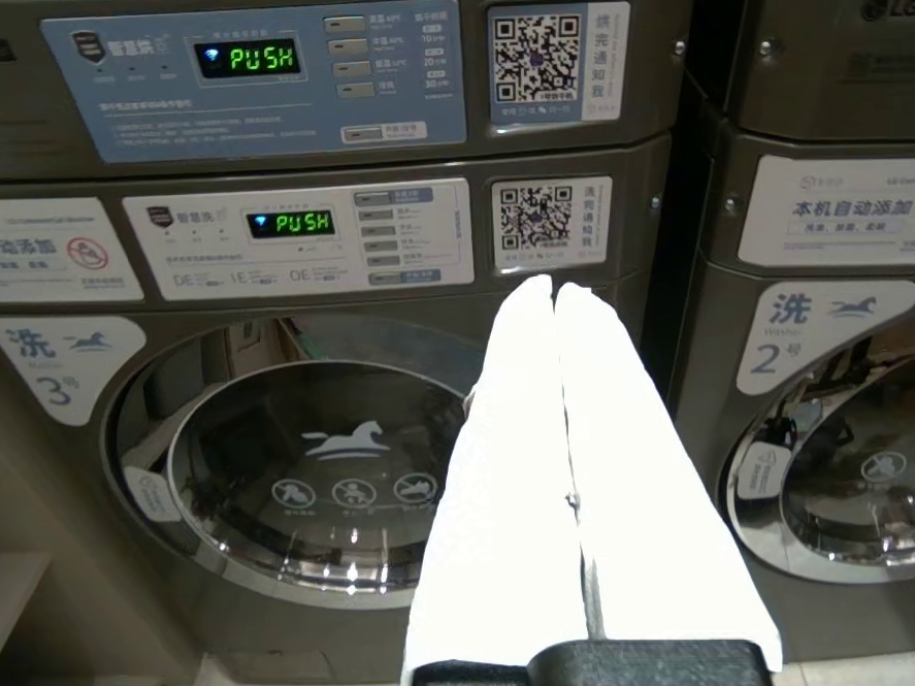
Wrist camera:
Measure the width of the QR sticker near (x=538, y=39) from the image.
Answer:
6 cm
